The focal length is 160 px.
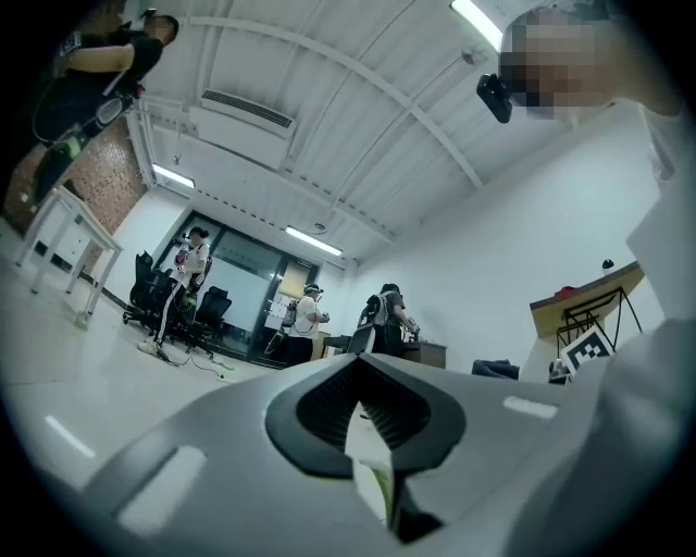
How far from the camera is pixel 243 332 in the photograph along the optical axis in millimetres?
2840

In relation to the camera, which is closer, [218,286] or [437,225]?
[437,225]

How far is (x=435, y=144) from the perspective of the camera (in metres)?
1.620

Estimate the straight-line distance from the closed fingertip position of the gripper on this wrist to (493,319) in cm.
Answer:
176.2

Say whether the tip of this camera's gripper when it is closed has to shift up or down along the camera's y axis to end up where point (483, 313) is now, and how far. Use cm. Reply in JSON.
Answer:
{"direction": "down", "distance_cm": 32.0}

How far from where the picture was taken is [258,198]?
283.3cm

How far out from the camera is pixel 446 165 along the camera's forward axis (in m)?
1.818

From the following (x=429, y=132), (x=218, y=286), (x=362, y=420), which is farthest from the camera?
(x=218, y=286)

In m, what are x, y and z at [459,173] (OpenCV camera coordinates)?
(1.509, -1.441, 1.851)

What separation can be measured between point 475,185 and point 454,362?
2302 millimetres

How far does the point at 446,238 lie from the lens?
2.071m

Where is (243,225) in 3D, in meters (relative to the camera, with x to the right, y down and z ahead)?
(-2.551, -1.172, 3.348)

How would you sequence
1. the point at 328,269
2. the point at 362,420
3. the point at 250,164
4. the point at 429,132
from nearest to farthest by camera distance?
the point at 362,420 → the point at 429,132 → the point at 250,164 → the point at 328,269

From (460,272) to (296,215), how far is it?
119.51 inches

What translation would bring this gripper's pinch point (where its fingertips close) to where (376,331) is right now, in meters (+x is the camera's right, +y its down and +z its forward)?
(0.228, 0.479, 1.405)

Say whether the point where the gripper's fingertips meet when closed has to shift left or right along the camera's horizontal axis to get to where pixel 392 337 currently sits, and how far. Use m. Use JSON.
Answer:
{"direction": "right", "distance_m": 0.368}

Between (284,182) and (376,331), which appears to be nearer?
(376,331)

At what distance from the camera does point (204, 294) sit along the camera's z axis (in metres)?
2.229

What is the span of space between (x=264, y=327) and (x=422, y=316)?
298.0 cm

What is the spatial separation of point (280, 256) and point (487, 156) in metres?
4.325

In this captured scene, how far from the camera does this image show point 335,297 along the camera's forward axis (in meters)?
3.887

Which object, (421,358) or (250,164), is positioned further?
(250,164)

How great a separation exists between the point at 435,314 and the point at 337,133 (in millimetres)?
2618

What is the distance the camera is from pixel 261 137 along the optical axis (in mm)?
1538

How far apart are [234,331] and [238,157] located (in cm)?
309.5

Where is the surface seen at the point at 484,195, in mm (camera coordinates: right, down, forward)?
(1752, -1068, 1701)

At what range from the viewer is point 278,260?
3.724m
